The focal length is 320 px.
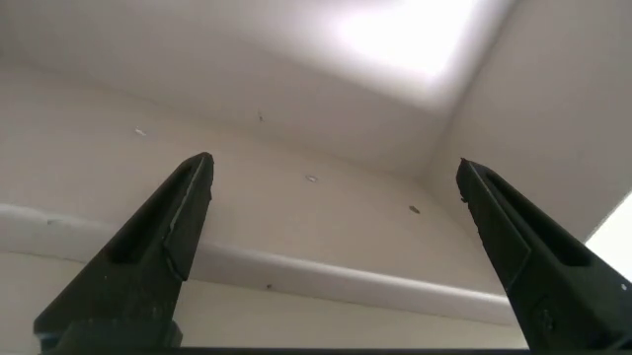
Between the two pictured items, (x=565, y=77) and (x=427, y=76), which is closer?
(x=565, y=77)

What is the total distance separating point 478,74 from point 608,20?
81 mm

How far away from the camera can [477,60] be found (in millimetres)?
235

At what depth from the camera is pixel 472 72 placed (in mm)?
238

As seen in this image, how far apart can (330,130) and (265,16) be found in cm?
9.3

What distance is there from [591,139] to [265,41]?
0.19 meters

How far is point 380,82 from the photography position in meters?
0.24

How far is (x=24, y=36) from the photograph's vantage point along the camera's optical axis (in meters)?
0.19

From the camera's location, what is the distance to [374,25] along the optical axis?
0.23 m

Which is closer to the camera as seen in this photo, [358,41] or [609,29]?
[609,29]

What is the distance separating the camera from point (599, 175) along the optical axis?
0.467 ft

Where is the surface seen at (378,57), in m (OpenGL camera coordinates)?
(0.047, 0.088, -0.235)

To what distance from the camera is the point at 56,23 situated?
194 mm

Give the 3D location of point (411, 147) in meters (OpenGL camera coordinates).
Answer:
(0.081, 0.025, -0.268)

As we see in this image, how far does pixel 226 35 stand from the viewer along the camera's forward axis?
213 millimetres

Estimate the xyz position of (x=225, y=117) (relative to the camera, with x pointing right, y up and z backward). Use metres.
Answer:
(-0.065, 0.044, -0.237)

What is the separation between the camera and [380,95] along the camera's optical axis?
0.810 feet

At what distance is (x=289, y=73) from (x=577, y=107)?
0.558 feet

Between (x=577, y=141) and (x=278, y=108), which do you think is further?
(x=278, y=108)

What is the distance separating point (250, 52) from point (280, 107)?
0.04 meters

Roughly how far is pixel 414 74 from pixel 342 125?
6.7cm
